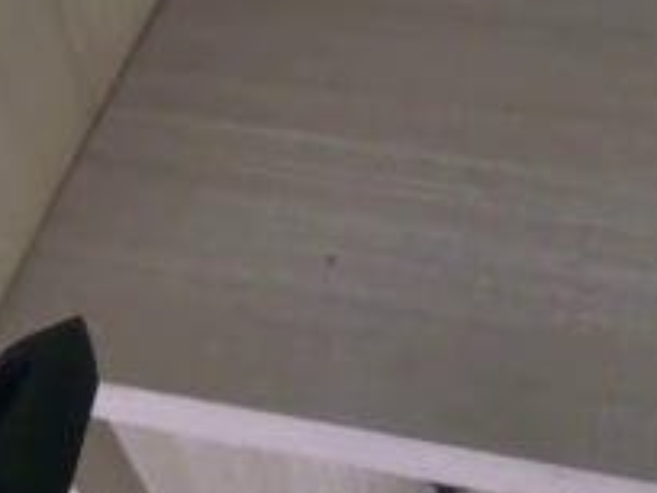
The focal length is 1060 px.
Could you check if the spot at pixel [655, 452] is closer to the camera than 20 cm?
(A) No (B) Yes
-> A
which of the spot at pixel [558, 43] and the spot at pixel [645, 275] does the camera see from farther away
(A) the spot at pixel [645, 275] (B) the spot at pixel [558, 43]
-> B
Please compute the straight-line distance between the spot at pixel [587, 153] and the spot at pixel [558, 43].
(A) 11.4 cm (B) 31.9 cm (C) 6.8 cm (D) 19.0 cm
-> C
Say the depth of the spot at pixel [500, 223].
(A) 41.2 cm (B) 137.5 cm (C) 75.3 cm
-> A
